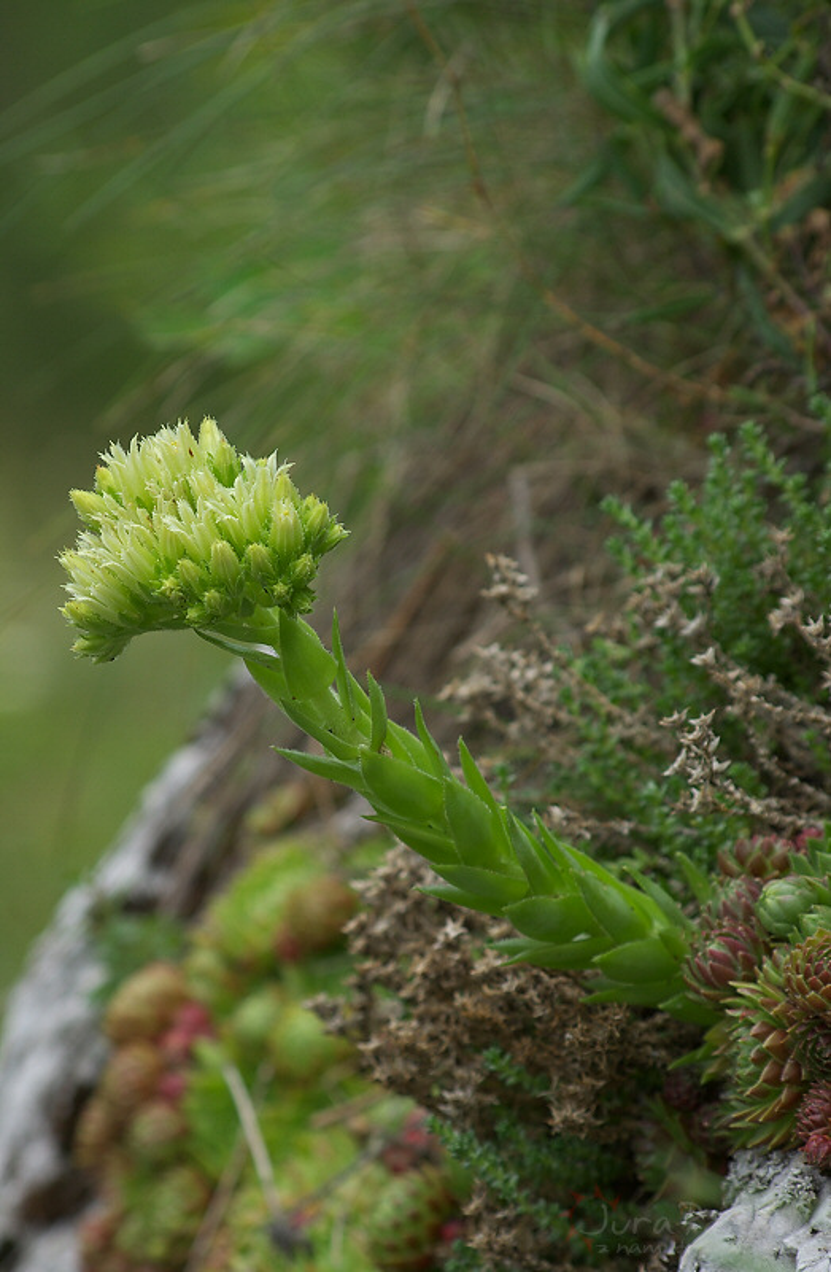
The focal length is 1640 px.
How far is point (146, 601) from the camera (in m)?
0.28
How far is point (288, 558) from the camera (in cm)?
27.8
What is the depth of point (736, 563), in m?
0.35
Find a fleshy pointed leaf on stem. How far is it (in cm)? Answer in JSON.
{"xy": [347, 678], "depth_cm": 28.7}
